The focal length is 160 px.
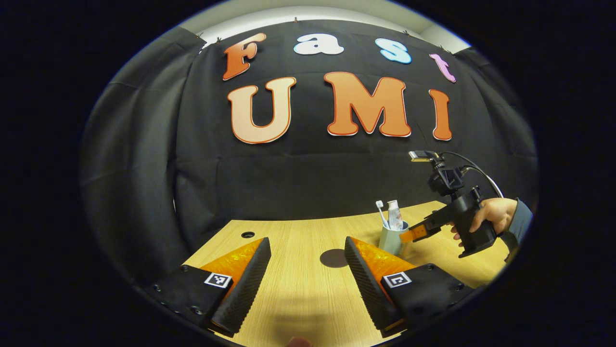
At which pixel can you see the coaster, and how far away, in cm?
(333,258), 39.3 cm

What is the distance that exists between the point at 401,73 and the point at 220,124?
95.8 cm

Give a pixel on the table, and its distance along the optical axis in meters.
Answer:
(308, 239), 0.513 meters

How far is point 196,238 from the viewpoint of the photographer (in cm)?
55.7

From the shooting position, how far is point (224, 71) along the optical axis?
1.807 feet

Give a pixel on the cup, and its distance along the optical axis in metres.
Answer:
(392,239), 0.359 metres

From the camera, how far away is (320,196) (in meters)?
0.65

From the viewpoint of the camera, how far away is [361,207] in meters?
0.65

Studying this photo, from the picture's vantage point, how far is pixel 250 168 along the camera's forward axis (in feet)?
2.04

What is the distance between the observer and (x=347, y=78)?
1.747ft

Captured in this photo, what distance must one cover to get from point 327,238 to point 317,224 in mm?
122

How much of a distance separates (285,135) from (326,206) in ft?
1.25

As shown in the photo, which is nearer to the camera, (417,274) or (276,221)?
(417,274)

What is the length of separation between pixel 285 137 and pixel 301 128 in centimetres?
7.4

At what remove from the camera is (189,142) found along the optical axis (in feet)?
1.76

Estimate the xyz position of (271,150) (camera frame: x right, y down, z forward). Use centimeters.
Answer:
(-15.1, -12.5, 60.5)

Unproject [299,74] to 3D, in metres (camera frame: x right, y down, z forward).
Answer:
(-0.041, -0.517, 0.542)

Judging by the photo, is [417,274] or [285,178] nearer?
[417,274]

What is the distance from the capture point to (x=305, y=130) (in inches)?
23.18
